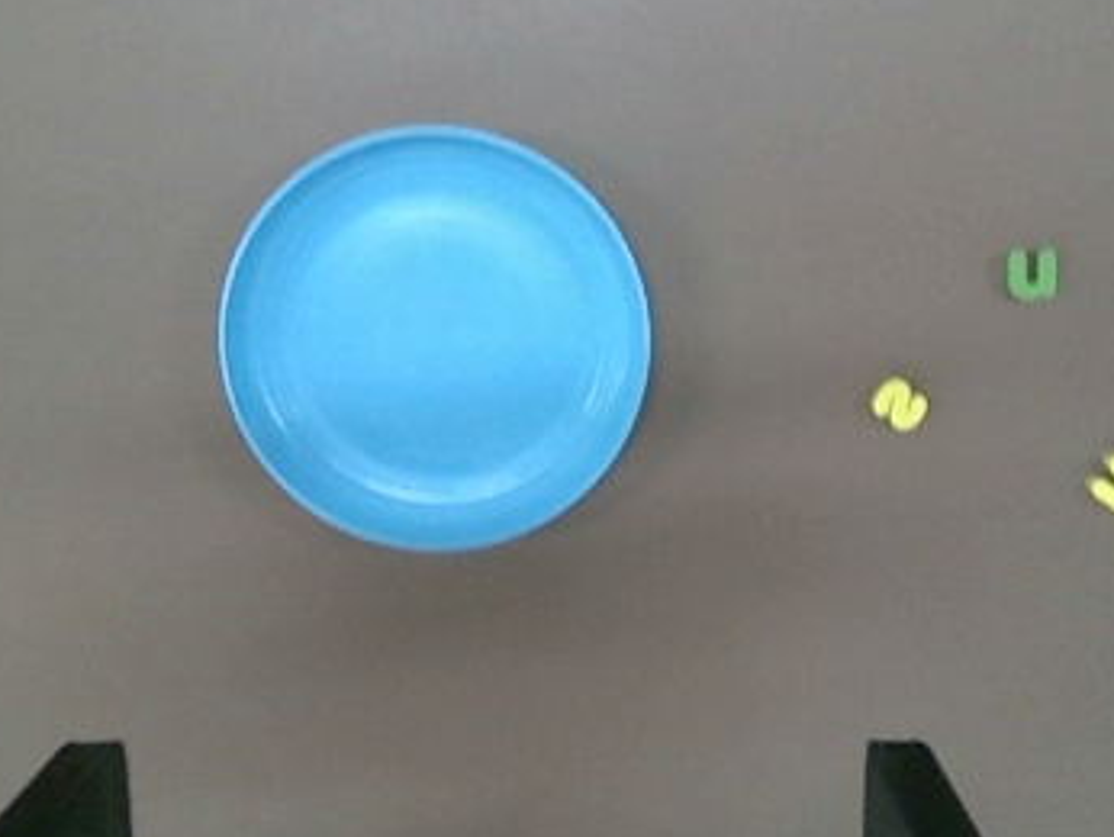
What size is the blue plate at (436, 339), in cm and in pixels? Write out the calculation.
Real span ≈ 19.9 cm
Edge pixels: (220, 339), (651, 339)
Span in pixels = 651 - 220 = 431 px
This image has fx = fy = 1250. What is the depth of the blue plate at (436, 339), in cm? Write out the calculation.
Distance from the camera = focal length · real span / span in pixels = 1250 · 19.9 / 431 = 57.7 cm
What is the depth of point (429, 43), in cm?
57.9
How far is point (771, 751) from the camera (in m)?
0.637
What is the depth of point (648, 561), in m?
0.620
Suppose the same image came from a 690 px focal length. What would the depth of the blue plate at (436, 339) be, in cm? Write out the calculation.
Distance from the camera = focal length · real span / span in pixels = 690 · 19.9 / 431 = 31.9 cm
